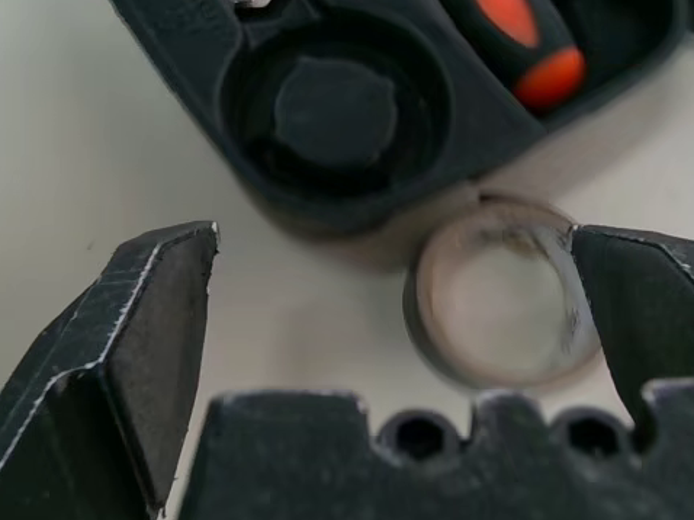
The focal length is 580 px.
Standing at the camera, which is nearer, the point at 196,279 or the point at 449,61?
the point at 196,279

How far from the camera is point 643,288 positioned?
8.1 centimetres

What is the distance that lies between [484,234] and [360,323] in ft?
0.131

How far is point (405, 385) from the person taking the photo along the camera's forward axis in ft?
0.470

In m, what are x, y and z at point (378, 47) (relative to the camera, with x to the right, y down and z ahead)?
(0.008, -0.057, 0.149)

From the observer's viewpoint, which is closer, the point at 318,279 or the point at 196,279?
the point at 196,279

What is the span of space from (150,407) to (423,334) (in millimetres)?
88

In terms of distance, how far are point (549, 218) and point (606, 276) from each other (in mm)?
65

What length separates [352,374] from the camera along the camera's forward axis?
14.3 cm

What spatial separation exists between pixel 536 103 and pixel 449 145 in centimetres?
2.9

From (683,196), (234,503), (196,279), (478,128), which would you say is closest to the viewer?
(234,503)

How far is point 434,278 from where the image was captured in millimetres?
146

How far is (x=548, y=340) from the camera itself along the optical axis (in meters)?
0.145

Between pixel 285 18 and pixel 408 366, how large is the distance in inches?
3.79

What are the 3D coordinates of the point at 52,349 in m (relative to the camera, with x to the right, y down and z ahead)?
(-0.031, 0.009, 0.062)

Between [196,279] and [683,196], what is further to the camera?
[683,196]

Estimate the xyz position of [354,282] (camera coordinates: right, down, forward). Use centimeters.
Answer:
(0.2, 0.6, 15.0)

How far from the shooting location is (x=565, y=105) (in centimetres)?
14.5

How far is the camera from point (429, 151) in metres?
0.140

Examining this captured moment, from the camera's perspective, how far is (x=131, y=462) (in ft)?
0.214

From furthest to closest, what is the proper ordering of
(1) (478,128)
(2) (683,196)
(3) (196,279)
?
1. (2) (683,196)
2. (1) (478,128)
3. (3) (196,279)

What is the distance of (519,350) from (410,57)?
80 millimetres

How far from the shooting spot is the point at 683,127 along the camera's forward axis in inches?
6.75
